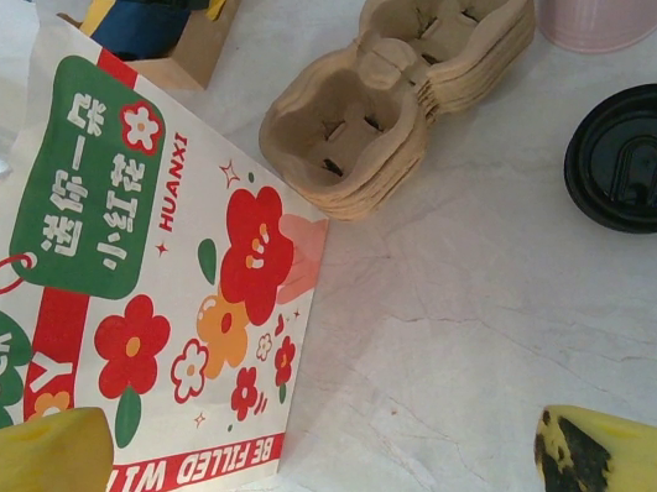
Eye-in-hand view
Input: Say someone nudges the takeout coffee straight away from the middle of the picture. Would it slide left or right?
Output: Right
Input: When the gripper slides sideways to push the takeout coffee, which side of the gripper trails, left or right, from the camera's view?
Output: Left
